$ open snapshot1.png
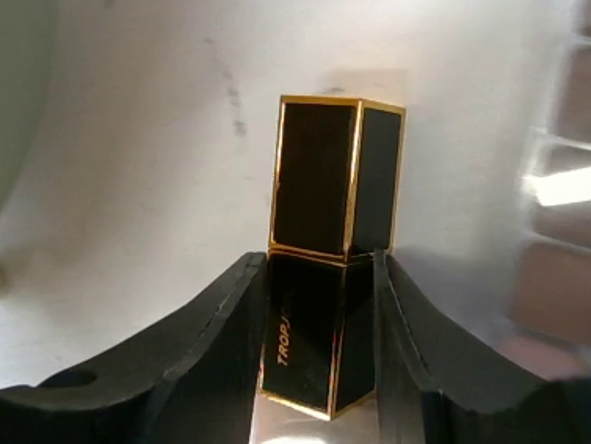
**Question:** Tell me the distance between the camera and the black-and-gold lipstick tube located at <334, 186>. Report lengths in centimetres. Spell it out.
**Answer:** Fourteen centimetres.

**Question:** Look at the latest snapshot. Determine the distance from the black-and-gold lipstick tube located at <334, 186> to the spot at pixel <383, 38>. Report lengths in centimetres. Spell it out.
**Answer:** Four centimetres.

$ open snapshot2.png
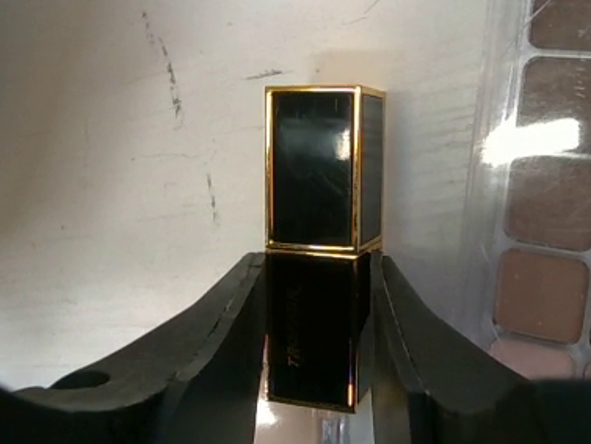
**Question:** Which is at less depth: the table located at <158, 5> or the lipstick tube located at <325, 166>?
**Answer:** The lipstick tube.

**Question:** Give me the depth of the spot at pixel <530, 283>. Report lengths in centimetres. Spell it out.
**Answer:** Fourteen centimetres.

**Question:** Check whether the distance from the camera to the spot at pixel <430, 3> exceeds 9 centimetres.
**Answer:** Yes.

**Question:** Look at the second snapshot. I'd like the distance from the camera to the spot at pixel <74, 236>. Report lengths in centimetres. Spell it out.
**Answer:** Twenty-one centimetres.

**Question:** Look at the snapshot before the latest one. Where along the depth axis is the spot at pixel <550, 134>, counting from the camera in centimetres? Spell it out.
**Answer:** Thirteen centimetres.

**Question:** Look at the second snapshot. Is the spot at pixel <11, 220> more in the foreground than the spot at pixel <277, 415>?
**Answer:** No.

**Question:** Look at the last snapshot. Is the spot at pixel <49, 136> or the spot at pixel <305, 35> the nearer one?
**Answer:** The spot at pixel <305, 35>.

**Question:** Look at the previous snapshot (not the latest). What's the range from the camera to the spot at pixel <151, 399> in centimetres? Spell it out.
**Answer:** Seven centimetres.

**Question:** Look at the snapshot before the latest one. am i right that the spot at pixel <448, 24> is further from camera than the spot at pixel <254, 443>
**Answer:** No.

